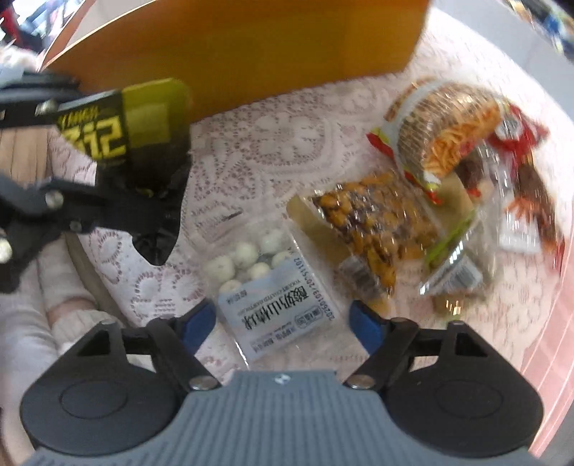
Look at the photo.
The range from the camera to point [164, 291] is 15.5 cm.
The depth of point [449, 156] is 12.1 cm.
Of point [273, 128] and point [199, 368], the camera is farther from point [273, 128].
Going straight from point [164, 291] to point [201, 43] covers 16.6 cm.
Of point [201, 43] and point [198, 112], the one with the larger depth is point [198, 112].
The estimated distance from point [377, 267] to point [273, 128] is 11.7 cm.
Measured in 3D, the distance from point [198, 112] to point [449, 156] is 18.2 cm.
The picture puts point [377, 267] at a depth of 14.1 cm.
